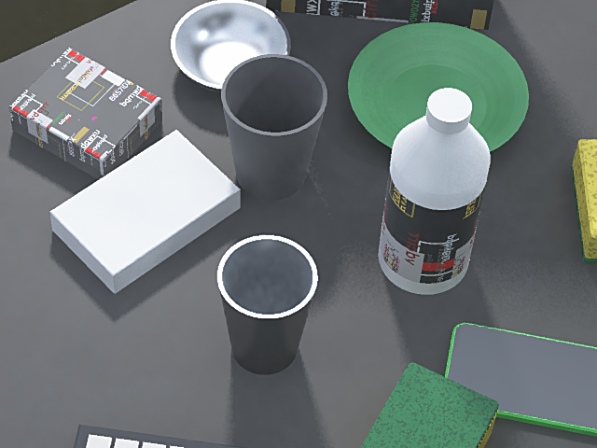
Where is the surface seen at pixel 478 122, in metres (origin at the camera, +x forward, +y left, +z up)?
(1.362, -0.146, 0.082)

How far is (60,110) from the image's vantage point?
1.318 m

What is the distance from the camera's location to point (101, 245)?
1.251m

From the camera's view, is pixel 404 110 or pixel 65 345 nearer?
pixel 65 345

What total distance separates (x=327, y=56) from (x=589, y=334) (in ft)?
1.078

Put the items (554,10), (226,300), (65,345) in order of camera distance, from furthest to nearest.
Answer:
(554,10) → (65,345) → (226,300)

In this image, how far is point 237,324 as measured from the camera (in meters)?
1.165

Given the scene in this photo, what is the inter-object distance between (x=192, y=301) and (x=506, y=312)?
0.235 m

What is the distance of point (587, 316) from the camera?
1.261m

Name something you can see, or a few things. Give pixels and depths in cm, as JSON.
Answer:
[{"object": "box", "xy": [145, 211], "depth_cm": 127.1}, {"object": "cup", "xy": [266, 289], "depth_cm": 121.9}]

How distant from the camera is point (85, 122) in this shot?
1.312m

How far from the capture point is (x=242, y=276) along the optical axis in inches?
47.21

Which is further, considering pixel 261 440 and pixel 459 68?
pixel 459 68

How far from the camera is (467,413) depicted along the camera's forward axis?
1162 millimetres

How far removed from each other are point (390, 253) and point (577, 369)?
16.0 cm

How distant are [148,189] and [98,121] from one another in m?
0.074

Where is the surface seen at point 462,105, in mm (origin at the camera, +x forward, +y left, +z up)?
(1141, -111, 80)

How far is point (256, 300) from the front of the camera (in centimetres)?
122.6
